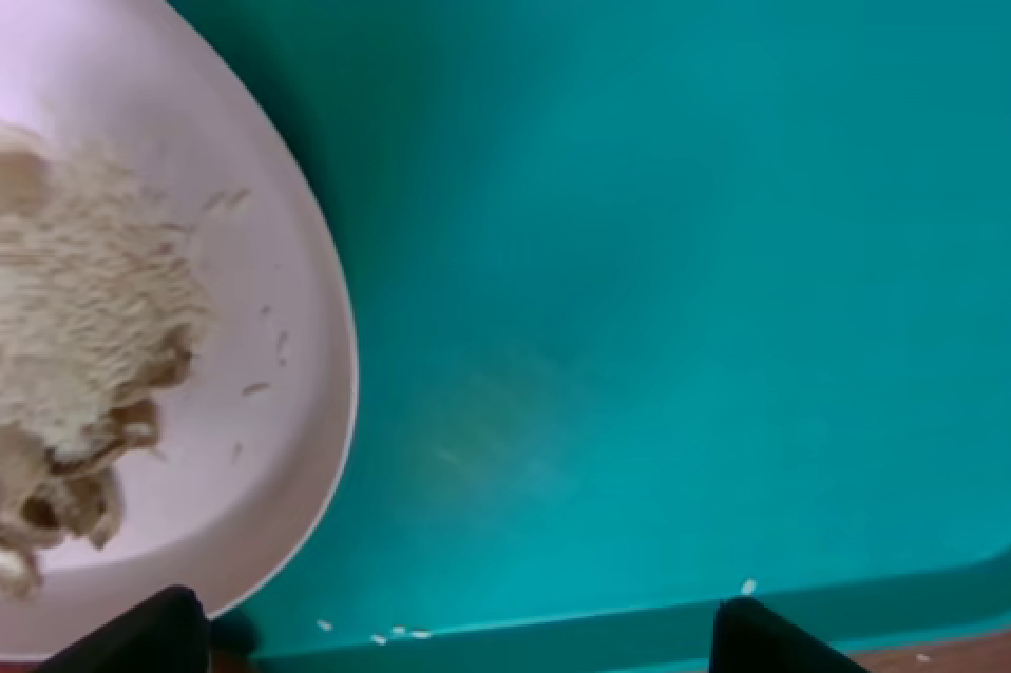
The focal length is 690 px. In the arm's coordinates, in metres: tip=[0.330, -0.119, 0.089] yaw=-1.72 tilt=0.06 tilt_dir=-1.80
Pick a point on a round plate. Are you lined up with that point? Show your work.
Round plate: at (87, 66)
Going straight down, the gripper lands at: (438, 354)
Offset right in the image ≈ -0.070 m
Offset up in the image ≈ 0.067 m
Image right, in the arm's axes = (cos(yaw), sin(yaw)) = (cos(-1.72), sin(-1.72)) = (-0.149, -0.989)
Image up, in the arm's axes = (-sin(yaw), cos(yaw)) = (0.989, -0.149)
Move = offset right · image right + offset up · image up = -0.070 · (-0.149, -0.989) + 0.067 · (0.989, -0.149) = (0.077, 0.059) m
Goal = tip + move = (0.330, -0.119) + (0.077, 0.059) = (0.407, -0.060) m
Length of the move = √(0.077² + 0.059²) = 0.097 m
Lined up (within 0.02 m)? 0.097 ≥ 0.02, so no
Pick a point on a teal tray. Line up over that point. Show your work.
Teal tray: at (735, 228)
Going straight down, the gripper lands at: (438, 354)
Offset right in the image ≈ 0.072 m
Offset up in the image ≈ 0.033 m
Image right, in the arm's axes = (cos(yaw), sin(yaw)) = (cos(-1.72), sin(-1.72)) = (-0.149, -0.989)
Image up, in the arm's axes = (-sin(yaw), cos(yaw)) = (0.989, -0.149)
Move = offset right · image right + offset up · image up = 0.072 · (-0.149, -0.989) + 0.033 · (0.989, -0.149) = (0.022, -0.076) m
Goal = tip + move = (0.330, -0.119) + (0.022, -0.076) = (0.352, -0.195) m
Length of the move = √(0.022² + (-0.076)²) = 0.079 m
Already lined up (within 0.02 m)? 0.079 ≥ 0.02, so no
